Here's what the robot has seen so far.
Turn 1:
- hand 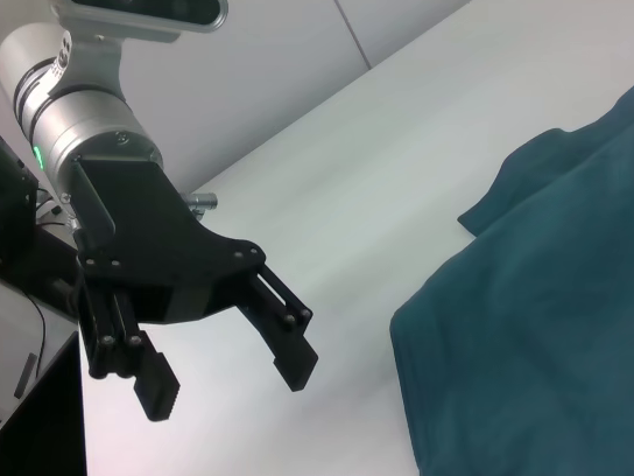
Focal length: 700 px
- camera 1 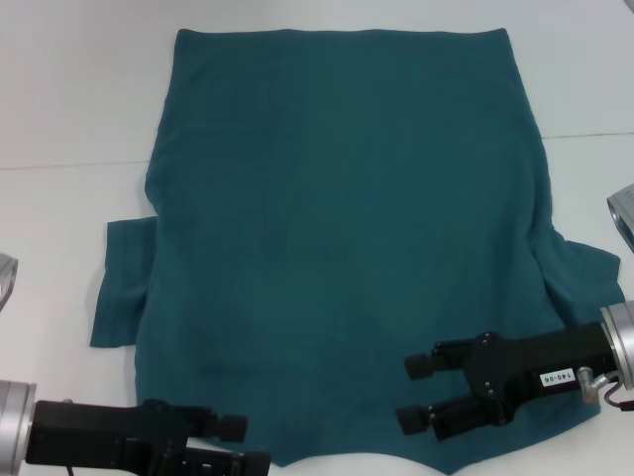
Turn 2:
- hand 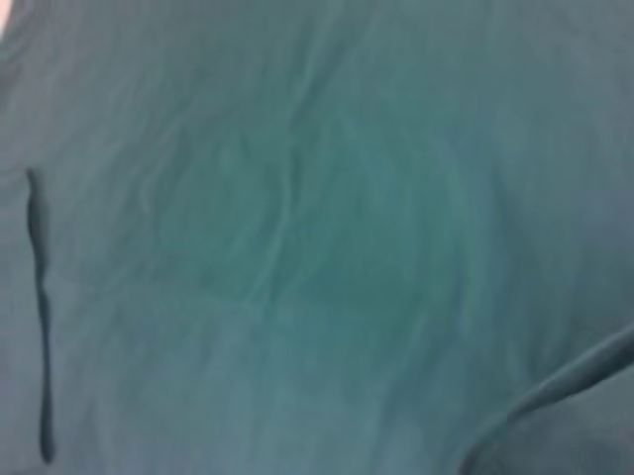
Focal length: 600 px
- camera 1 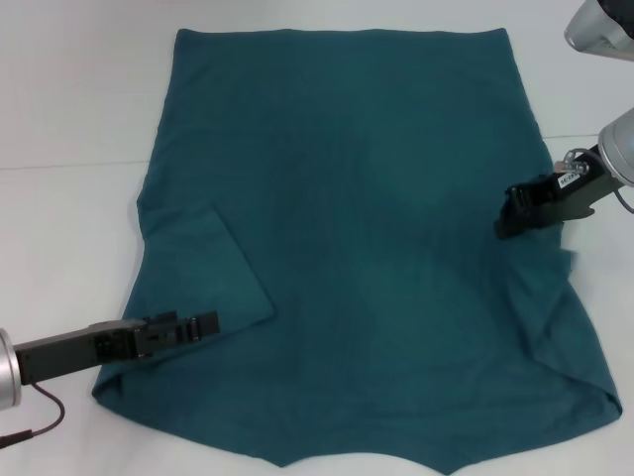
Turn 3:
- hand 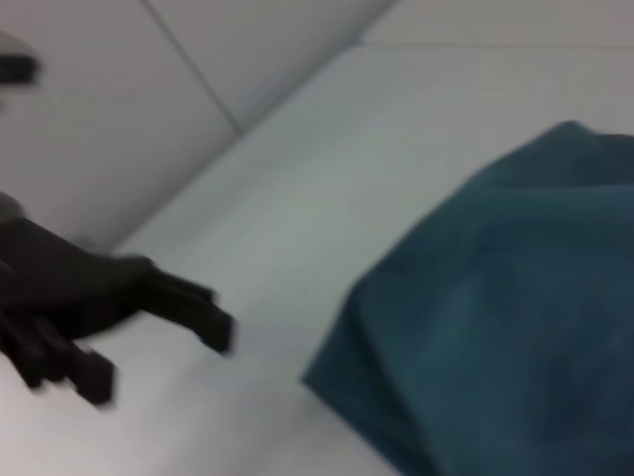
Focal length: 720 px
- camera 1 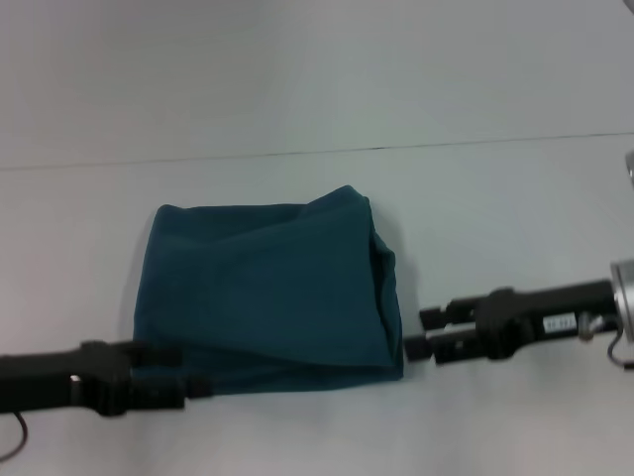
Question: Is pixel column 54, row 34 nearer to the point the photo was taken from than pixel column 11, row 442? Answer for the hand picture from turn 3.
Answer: Nope

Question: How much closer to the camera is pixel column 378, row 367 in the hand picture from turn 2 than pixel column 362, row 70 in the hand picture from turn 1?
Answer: 57.7cm

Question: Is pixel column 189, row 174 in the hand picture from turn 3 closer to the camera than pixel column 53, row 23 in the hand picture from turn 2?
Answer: Nope

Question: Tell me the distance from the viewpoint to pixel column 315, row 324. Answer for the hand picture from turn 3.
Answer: 48.9cm

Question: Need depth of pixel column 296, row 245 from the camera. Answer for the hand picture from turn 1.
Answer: 59.1cm

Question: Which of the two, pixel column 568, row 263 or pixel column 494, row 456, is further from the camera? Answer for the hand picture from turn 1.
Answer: Pixel column 568, row 263

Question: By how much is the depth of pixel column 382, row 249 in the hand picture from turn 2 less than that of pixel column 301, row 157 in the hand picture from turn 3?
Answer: 39.3cm

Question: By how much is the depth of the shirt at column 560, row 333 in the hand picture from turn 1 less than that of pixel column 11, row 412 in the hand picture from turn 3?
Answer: 27.1cm

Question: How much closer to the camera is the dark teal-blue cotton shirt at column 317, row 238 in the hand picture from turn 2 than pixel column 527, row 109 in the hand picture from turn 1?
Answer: 25.0cm

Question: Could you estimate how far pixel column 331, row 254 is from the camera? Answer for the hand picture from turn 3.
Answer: 54.1cm

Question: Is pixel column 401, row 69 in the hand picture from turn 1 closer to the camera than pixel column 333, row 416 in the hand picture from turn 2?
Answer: Nope

